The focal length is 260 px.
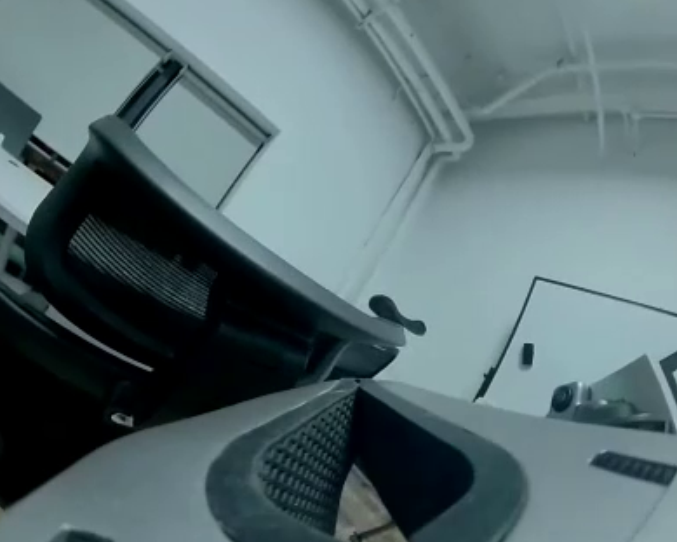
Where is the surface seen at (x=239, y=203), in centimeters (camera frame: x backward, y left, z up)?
(-150.6, 59.9, 40.2)

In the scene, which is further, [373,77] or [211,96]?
[373,77]

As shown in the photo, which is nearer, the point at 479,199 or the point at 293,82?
the point at 293,82

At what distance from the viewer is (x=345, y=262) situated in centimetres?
205.5

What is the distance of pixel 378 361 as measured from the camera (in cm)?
135.0

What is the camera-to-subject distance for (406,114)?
2.026m

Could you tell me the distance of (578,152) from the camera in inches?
59.44

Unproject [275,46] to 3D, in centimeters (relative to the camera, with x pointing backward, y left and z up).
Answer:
(-133.1, 42.0, 142.2)

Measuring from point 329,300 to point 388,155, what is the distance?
2170 mm

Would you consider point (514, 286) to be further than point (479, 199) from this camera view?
No

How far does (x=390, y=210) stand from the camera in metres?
2.154

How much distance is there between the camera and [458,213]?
2.036m

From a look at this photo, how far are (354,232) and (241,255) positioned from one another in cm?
194.9

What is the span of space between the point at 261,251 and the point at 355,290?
2011 millimetres

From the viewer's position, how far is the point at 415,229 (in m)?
2.240

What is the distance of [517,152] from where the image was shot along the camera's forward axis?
1.892 m

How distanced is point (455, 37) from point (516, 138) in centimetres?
109.2
